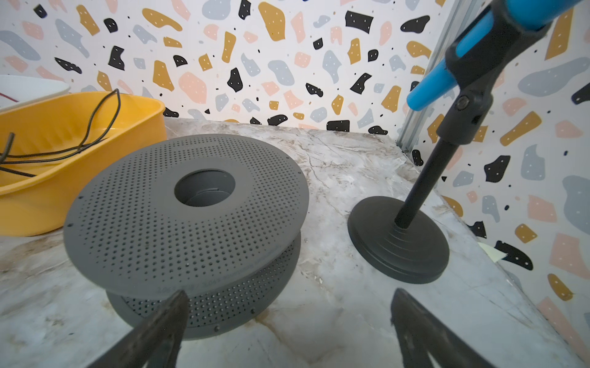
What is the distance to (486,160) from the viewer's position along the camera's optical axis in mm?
334

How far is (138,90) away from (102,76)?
2.59 inches

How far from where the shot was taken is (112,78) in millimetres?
431

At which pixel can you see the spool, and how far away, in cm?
(185,207), 17.4 cm

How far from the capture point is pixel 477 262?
24.1 centimetres

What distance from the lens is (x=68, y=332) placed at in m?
0.157

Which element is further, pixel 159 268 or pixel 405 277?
pixel 405 277

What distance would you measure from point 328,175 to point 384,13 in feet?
0.993

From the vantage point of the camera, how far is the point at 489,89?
0.509 feet

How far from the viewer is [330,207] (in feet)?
0.943

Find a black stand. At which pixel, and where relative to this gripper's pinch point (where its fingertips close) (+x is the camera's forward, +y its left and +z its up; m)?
(399,242), offset (0.139, -0.124, -0.014)

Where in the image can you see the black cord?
(52,153)

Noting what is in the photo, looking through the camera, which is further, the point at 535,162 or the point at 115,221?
the point at 535,162

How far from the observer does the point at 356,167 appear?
37.2 cm

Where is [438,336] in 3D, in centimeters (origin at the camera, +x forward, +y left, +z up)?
(6.7, -4.8, -4.7)

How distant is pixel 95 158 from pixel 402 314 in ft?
0.946

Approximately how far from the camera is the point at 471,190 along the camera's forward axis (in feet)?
1.160

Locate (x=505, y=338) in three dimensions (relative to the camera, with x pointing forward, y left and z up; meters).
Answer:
(0.183, -0.190, -0.129)

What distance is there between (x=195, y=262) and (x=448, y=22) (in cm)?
54.7
